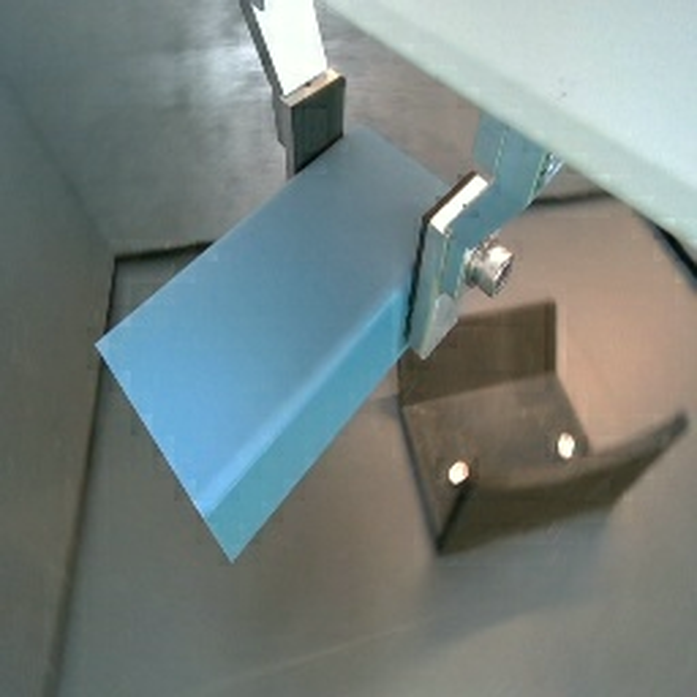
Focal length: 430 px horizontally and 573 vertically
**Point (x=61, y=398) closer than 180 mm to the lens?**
No.

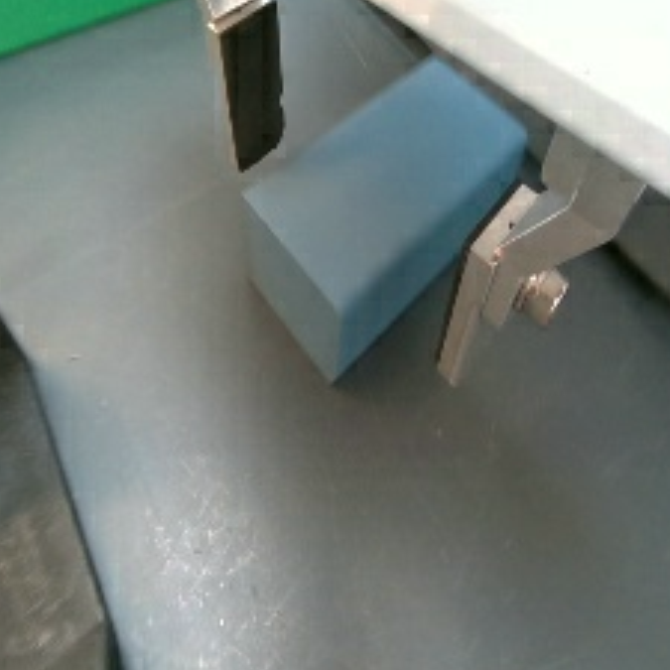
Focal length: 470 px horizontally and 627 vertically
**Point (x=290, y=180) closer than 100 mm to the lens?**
No.

